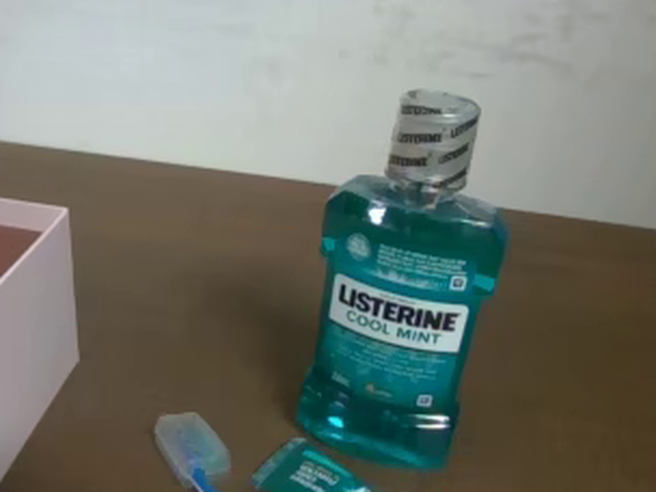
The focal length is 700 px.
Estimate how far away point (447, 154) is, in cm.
26.4
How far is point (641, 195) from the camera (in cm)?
60.9
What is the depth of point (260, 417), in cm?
36.0
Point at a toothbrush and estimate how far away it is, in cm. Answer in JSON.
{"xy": [186, 439], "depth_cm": 32.8}
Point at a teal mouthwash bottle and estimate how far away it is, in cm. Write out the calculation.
Pixel: (413, 234)
Endpoints: (325, 255), (486, 295)
Apparent size = √((486 − 325)² + (295 − 255)²) = 166 px
True size ≈ 6.9 cm
Depth = focal length × true size ÷ apparent size = 700 × 6.9 ÷ 166 = 29.1 cm
